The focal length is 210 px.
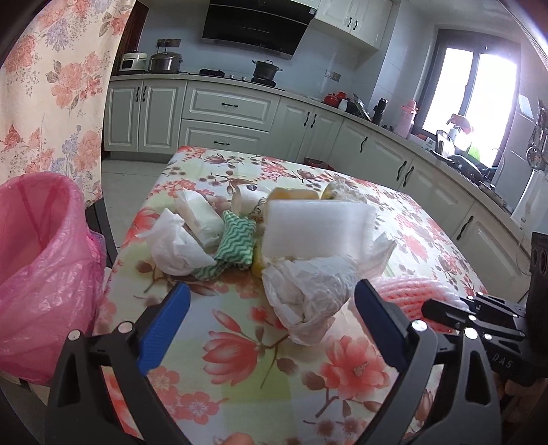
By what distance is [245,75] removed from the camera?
168.4 cm

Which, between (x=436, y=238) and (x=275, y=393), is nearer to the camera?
(x=275, y=393)

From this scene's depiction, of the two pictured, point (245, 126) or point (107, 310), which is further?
point (245, 126)

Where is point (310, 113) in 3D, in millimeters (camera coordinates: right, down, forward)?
(310, -932, 1562)

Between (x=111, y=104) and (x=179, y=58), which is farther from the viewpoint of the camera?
(x=179, y=58)

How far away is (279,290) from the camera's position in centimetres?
16.9

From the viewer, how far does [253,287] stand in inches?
8.59

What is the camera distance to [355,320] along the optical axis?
21.4 cm

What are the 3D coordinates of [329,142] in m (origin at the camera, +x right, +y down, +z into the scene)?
(0.514, -0.748, 1.752)

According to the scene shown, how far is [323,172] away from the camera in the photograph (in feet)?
1.843

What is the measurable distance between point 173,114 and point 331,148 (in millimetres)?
1398

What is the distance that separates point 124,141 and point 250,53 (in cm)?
144.2

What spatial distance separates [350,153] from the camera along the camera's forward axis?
1.516m

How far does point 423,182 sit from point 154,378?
119.2cm

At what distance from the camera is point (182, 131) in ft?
4.889

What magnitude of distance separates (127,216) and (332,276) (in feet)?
4.202

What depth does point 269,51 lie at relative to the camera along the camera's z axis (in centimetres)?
155.9

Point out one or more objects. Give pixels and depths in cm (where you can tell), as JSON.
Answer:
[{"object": "crumpled white plastic bag", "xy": [310, 296], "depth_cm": 15.4}, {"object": "white foam block", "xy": [317, 228], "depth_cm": 17.6}, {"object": "pink liner", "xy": [41, 260]}, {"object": "green wavy cloth", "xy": [236, 245], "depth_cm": 21.5}, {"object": "floral table", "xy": [260, 359], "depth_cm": 15.8}]
